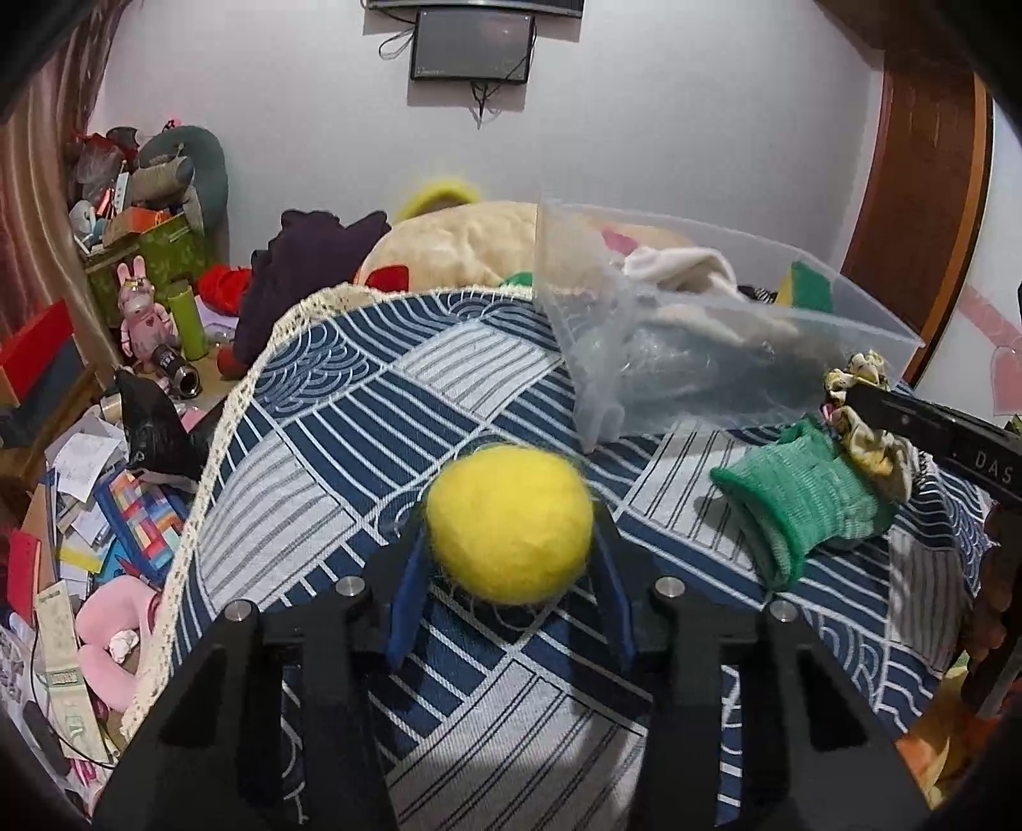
Q1. When adding a border on one side to centre the green knitted cloth at pixel (805, 505), which side gets the border, left or right?
A1. right

Q2. On a centred gripper, which side is a bumper pad against the green knitted cloth at pixel (805, 505) least needed, right or left?
A2. left

Q3. If the bin at pixel (703, 358) were slid straight up to the top edge of the photo, would it still be in the right half?
A3. yes

Q4. Would the bin at pixel (703, 358) be on the left or right hand side of a person facing the camera head-on?
A4. left

